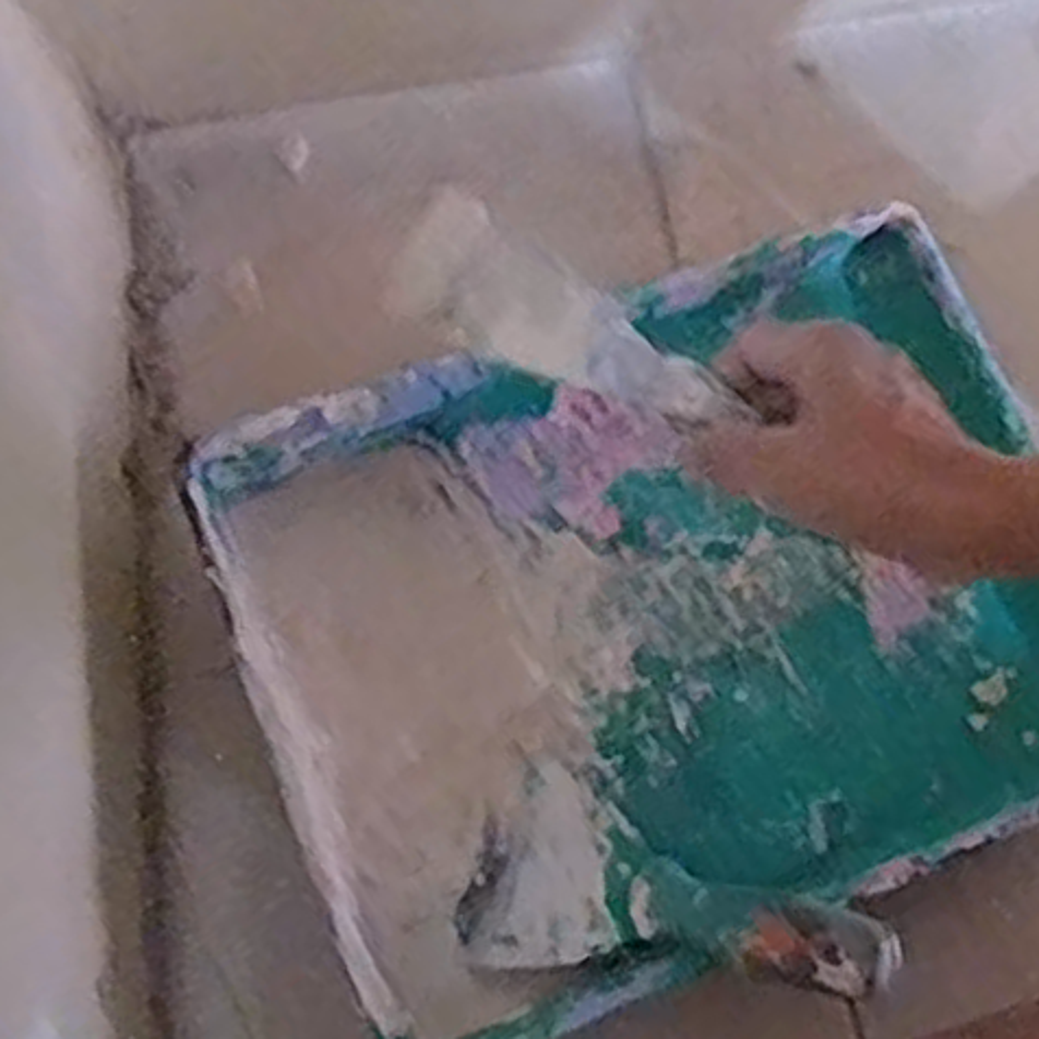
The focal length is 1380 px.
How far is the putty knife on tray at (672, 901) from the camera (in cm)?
53.8
